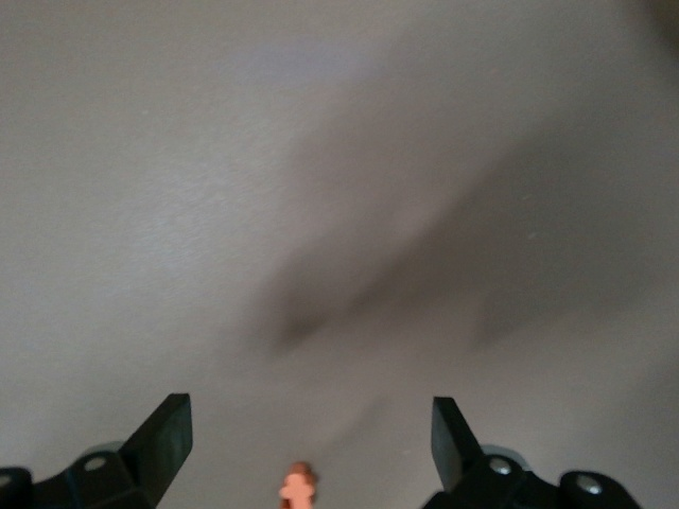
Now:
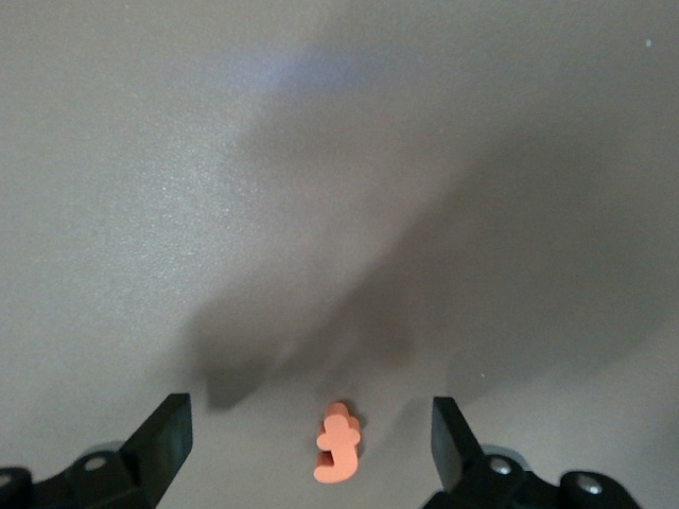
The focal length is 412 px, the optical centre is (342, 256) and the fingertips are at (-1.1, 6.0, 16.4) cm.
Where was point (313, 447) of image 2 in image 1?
[279, 492]
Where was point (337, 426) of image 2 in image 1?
[296, 482]
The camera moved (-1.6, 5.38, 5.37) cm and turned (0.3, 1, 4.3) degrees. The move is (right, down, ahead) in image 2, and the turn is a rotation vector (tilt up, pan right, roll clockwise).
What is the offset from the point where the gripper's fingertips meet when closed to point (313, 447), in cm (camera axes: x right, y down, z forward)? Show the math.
Match in image 1: (279, 492)
Lens distortion: small
With the camera's turn undone = (279, 492) rotated by (-0.3, -1, -4.3) degrees = (290, 500)
Shift in y = 500 - 447 = 53 px
Pixels from centre = 500 - 256 = 244 px
Depth = (focal length * move down - pixels from centre * move ahead) / shift = (412 * 5.38 - 244 * 5.37) / 53 = (2216.56 - 1310.28) / 53 = 906.28 / 53 = 17.1 cm
Right of the camera = (x - centre x) * depth / focal length = (313 - 342) * 17.1 / 412 = -1.2 cm
Down from the camera = (y - centre y) * depth / focal length = (447 - 256) * 17.1 / 412 = 7.9 cm
Offset = (right, down, depth) - fingertips = (-1.2, 7.9, 17.1) - (-1.1, 6.0, 16.4) = (-0.1, 1.9, 0.7) cm
Between the fingers? no
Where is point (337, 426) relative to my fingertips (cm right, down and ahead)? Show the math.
Match in image 1: (296, 482)
Lens distortion: small
With the camera's turn undone = (296, 482) rotated by (-0.3, -1, -4.3) degrees = (306, 488)
Shift in y = 488 - 426 = 62 px
Pixels from centre = 488 - 256 = 232 px
Depth = (focal length * move down - pixels from centre * move ahead) / shift = (412 * 5.38 - 232 * 5.37) / 62 = (2216.56 - 1245.84) / 62 = 970.72 / 62 = 15.7 cm
Right of the camera = (x - centre x) * depth / focal length = (337 - 342) * 15.7 / 412 = -0.2 cm
Down from the camera = (y - centre y) * depth / focal length = (426 - 256) * 15.7 / 412 = 6.5 cm
Offset = (right, down, depth) - fingertips = (-0.2, 6.5, 15.7) - (-1.1, 6.0, 16.4) = (0.9, 0.5, -0.7) cm
Between the fingers? yes
